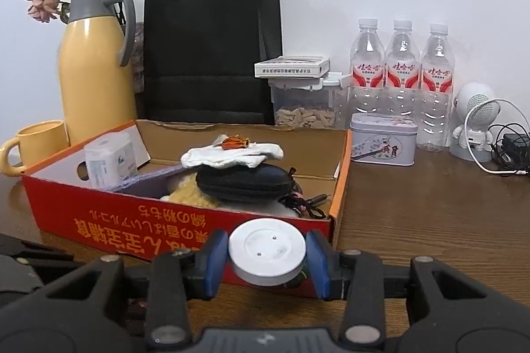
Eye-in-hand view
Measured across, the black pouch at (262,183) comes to 2.7 centimeters.
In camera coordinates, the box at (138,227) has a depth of 25.4 centimeters.
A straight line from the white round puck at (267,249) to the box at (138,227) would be 16.6 centimeters long.
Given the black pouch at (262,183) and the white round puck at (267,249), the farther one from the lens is the black pouch.
